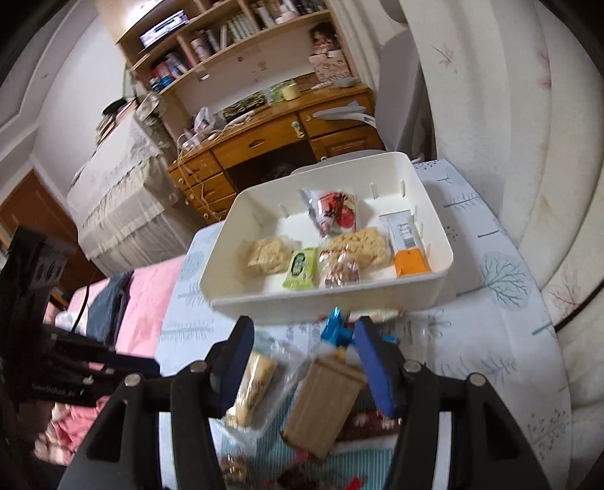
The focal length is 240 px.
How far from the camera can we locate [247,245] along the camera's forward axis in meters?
0.425

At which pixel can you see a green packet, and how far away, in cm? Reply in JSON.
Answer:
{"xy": [301, 268], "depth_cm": 34.4}

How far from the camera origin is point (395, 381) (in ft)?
0.224

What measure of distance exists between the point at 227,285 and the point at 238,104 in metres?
1.368

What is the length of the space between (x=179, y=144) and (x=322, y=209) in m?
1.371

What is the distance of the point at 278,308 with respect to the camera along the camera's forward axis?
10.44 inches

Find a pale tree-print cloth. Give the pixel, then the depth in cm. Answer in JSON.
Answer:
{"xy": [495, 302], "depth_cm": 21.3}

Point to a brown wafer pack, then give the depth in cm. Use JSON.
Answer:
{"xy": [326, 410], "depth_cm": 17.8}

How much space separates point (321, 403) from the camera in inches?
7.22

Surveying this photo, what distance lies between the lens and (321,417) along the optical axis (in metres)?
0.179

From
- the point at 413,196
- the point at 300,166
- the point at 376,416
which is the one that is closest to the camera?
the point at 376,416

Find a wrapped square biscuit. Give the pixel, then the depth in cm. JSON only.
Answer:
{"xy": [253, 387], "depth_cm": 23.3}

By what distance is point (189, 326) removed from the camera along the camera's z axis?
0.376m

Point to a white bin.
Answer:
(234, 291)

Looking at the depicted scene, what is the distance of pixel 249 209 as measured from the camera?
1.485ft

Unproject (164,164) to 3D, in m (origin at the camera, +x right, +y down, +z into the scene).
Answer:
(-0.878, -0.532, 1.253)

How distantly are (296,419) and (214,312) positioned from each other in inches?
9.65

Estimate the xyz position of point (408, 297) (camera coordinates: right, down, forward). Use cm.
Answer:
(11.1, 5.3, 22.2)

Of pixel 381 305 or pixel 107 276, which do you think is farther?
pixel 107 276

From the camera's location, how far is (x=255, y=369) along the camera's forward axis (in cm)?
25.0

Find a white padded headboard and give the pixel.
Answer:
(514, 130)

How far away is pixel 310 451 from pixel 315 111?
1.128m

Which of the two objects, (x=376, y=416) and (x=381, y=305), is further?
(x=381, y=305)
